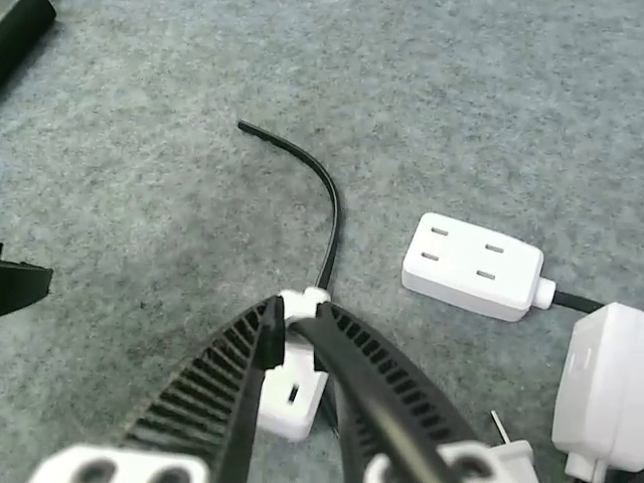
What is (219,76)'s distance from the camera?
273 mm

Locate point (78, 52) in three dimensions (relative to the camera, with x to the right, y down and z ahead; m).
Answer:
(-0.168, -0.126, 0.302)

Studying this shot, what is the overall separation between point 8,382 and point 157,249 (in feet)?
0.271

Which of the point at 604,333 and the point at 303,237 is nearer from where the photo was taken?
the point at 604,333

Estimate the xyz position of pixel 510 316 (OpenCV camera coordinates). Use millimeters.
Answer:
(68, 28, 174)

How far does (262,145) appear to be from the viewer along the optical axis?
24.2cm

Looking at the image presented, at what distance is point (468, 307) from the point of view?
0.181m

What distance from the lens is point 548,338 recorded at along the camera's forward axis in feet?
0.578

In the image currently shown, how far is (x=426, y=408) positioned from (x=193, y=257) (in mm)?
151

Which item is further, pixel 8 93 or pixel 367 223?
pixel 8 93

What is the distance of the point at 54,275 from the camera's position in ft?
0.713

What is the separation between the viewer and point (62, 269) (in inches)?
8.60

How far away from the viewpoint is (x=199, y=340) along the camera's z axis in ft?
0.631

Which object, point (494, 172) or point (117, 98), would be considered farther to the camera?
point (117, 98)

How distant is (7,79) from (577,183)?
0.347m

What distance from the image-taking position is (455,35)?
0.879 ft

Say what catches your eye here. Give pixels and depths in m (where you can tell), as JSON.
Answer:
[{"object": "corded plug", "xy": [305, 299]}, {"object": "flat white outlet strip", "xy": [474, 267], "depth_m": 0.173}]

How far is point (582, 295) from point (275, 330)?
133 mm
